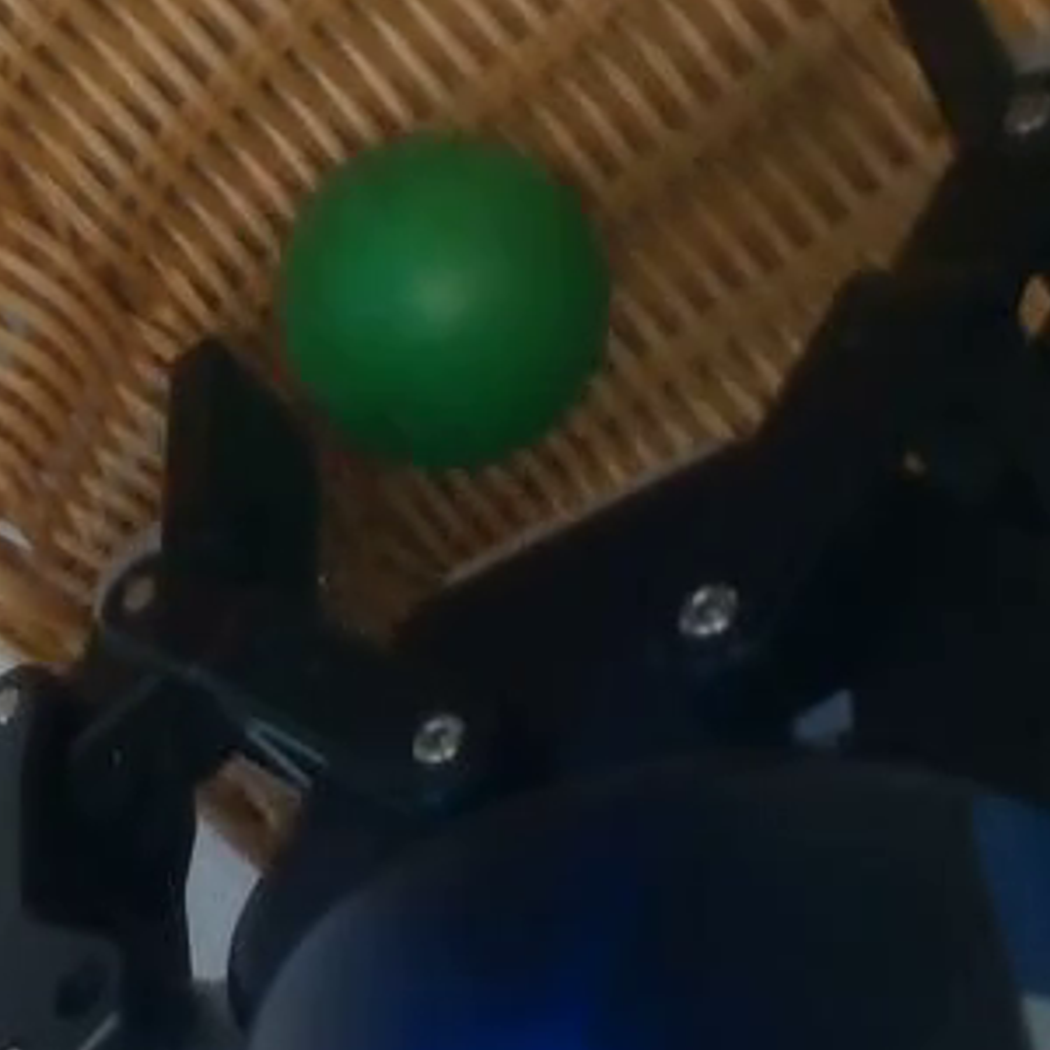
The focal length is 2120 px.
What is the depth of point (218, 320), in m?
0.312
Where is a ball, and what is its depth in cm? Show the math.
Position in the image: (442, 292)
Edge pixels: (418, 465), (469, 133)
Apparent size = sqrt((469 - 418)**2 + (465 - 133)**2) = 336 px
Real size ~ 4.5 cm
Distance = focal length * real size / apparent size = 2120 * 4.5 / 336 = 28.4 cm
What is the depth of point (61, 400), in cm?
29.8
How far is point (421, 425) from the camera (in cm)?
28.0
